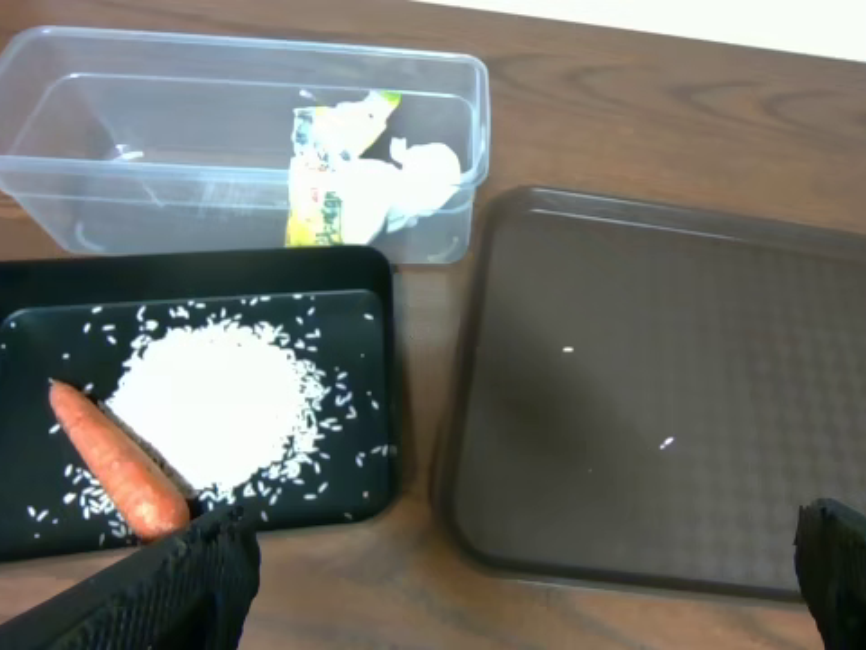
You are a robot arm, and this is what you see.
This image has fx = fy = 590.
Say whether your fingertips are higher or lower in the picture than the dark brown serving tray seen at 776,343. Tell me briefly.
In the picture, the fingertips appear lower than the dark brown serving tray seen at 776,343.
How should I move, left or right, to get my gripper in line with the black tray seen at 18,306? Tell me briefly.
Confirmed: left.
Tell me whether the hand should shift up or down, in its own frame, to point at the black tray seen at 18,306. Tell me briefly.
Shift down.
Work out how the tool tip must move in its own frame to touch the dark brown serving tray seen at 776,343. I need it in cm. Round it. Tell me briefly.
Shift 19 cm right, 13 cm down and 32 cm forward.
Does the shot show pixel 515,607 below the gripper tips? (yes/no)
Yes.
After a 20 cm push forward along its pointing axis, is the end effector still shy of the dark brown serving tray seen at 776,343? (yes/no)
Yes.
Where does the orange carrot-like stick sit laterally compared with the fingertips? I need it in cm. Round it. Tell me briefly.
For the orange carrot-like stick: 20 cm left.
